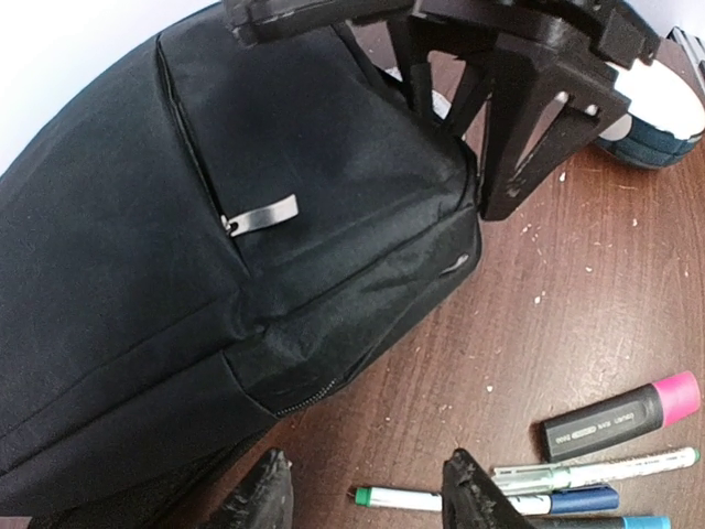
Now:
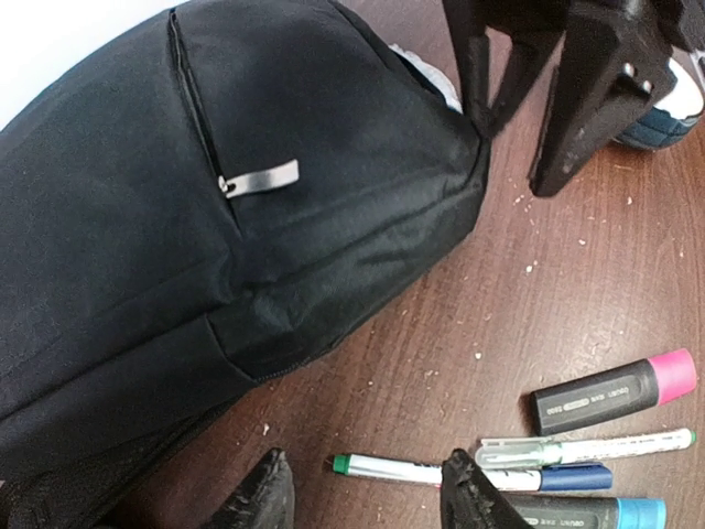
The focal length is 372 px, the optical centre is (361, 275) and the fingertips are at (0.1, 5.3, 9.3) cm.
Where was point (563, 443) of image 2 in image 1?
[572, 468]
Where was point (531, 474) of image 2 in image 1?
[541, 499]
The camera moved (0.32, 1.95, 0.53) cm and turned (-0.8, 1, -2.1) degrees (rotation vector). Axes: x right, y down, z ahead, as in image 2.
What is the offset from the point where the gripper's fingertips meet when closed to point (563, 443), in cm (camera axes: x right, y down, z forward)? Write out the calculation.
Match in image 1: (572, 468)
Lens distortion: too large to triangulate
Estimated depth ~ 15.2 cm
Right of the camera ~ 9.9 cm
Down from the camera ~ 8.3 cm
Offset = (right, down, depth) - fingertips = (9.9, 8.3, 15.2) - (0.1, 5.3, 9.3) = (9.8, 3.0, 5.9) cm
Between the fingers? no
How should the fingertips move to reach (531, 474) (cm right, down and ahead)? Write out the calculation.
Match in image 1: (541, 499)
Lens distortion: too large to triangulate
Estimated depth ~ 14.8 cm
Right of the camera ~ 8.1 cm
Down from the camera ~ 9.5 cm
Offset = (right, down, depth) - fingertips = (8.1, 9.5, 14.8) - (0.1, 5.3, 9.3) = (8.0, 4.2, 5.5) cm
Between the fingers? no
